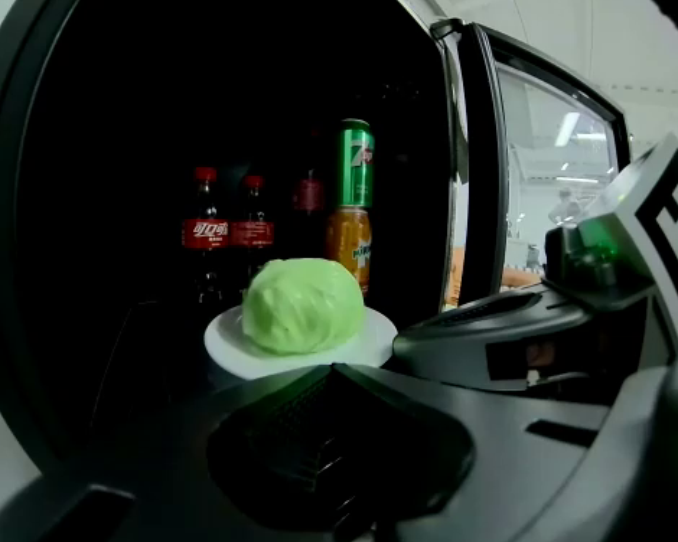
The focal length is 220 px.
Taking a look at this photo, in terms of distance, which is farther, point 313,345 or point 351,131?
point 351,131

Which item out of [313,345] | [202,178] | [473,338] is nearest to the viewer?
[473,338]

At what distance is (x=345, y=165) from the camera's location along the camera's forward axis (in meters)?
0.234

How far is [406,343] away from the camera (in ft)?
0.420

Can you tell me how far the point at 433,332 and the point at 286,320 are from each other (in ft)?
0.289

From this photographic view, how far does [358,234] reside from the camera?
0.251 m

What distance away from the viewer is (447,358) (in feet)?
0.366

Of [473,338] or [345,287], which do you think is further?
[345,287]

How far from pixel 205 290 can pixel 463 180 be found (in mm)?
340

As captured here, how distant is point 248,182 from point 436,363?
10.70 inches

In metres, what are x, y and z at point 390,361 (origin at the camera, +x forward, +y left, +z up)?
(0.143, -0.035, -0.062)

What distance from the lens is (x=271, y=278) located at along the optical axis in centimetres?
14.3

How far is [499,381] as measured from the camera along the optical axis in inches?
3.83

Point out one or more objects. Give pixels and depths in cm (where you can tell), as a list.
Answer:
- green can (355, 162): 23.2 cm
- orange can (352, 245): 25.2 cm
- cabbage (303, 304): 14.1 cm
- plate (225, 345)
- glass door (504, 183)

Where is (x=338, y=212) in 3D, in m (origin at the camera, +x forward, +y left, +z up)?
(0.251, 0.000, 0.069)

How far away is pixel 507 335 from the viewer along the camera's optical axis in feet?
0.307

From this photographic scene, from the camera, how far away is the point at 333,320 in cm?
14.5
